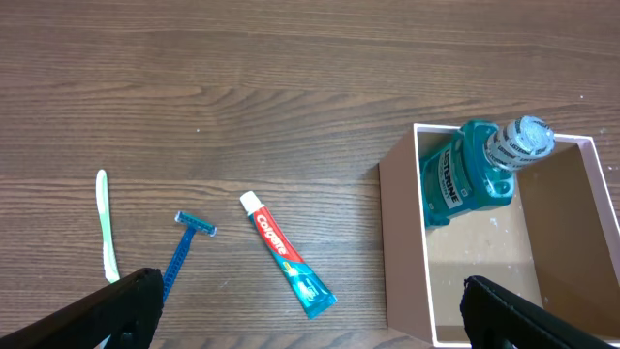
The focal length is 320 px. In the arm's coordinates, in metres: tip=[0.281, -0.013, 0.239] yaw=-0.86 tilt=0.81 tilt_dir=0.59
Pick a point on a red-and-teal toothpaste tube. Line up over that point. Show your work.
Red-and-teal toothpaste tube: pixel (317, 299)
Going straight down, the gripper lands at: (280, 287)
Error right in the picture: about 0.038 m
Error up in the picture: about -0.011 m
Picture right, in the arm's axes = (cos(yaw), sin(yaw)) = (cos(-0.86), sin(-0.86)) = (0.652, -0.758)
Picture up, in the arm's axes = (-sin(yaw), cos(yaw)) = (0.758, 0.652)
Move = error right * picture right + error up * picture up = 0.038 * (0.652, -0.758) + (-0.011) * (0.758, 0.652) = (0.016, -0.036) m
Target = tip + move = (0.281, -0.013) + (0.016, -0.036) = (0.297, -0.049) m
Distance to move = sqrt(0.016^2 + (-0.036)^2) = 0.039 m
Already lined up (within 0.02 m)? 0.039 >= 0.02, so no
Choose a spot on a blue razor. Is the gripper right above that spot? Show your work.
Blue razor: pixel (197, 224)
Going straight down, the gripper lands at: (280, 287)
Error right in the picture: about -0.087 m
Error up in the picture: about 0.059 m
Picture right, in the arm's axes = (cos(yaw), sin(yaw)) = (cos(-0.86), sin(-0.86)) = (0.652, -0.758)
Picture up, in the arm's axes = (-sin(yaw), cos(yaw)) = (0.758, 0.652)
Move = error right * picture right + error up * picture up = -0.087 * (0.652, -0.758) + 0.059 * (0.758, 0.652) = (-0.012, 0.104) m
Target = tip + move = (0.281, -0.013) + (-0.012, 0.104) = (0.269, 0.091) m
Distance to move = sqrt((-0.012)^2 + 0.104^2) = 0.105 m
Lined up (within 0.02 m)? 0.105 >= 0.02, so no
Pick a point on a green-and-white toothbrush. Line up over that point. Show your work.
Green-and-white toothbrush: pixel (110, 268)
Going straight down, the gripper lands at: (280, 287)
Error right in the picture: about -0.166 m
Error up in the picture: about 0.015 m
Picture right, in the arm's axes = (cos(yaw), sin(yaw)) = (cos(-0.86), sin(-0.86)) = (0.652, -0.758)
Picture up, in the arm's axes = (-sin(yaw), cos(yaw)) = (0.758, 0.652)
Move = error right * picture right + error up * picture up = -0.166 * (0.652, -0.758) + 0.015 * (0.758, 0.652) = (-0.097, 0.136) m
Target = tip + move = (0.281, -0.013) + (-0.097, 0.136) = (0.184, 0.123) m
Distance to move = sqrt((-0.097)^2 + 0.136^2) = 0.167 m
Already lined up (within 0.02 m)? 0.167 >= 0.02, so no
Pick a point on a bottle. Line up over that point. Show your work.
Bottle: pixel (468, 171)
Going straight down, the gripper lands at: (280, 287)
Error right in the picture: about 0.144 m
Error up in the picture: about 0.089 m
Picture right, in the arm's axes = (cos(yaw), sin(yaw)) = (cos(-0.86), sin(-0.86)) = (0.652, -0.758)
Picture up, in the arm's axes = (-sin(yaw), cos(yaw)) = (0.758, 0.652)
Move = error right * picture right + error up * picture up = 0.144 * (0.652, -0.758) + 0.089 * (0.758, 0.652) = (0.161, -0.051) m
Target = tip + move = (0.281, -0.013) + (0.161, -0.051) = (0.442, -0.064) m
Distance to move = sqrt(0.161^2 + (-0.051)^2) = 0.169 m
Already lined up (within 0.02 m)? 0.169 >= 0.02, so no
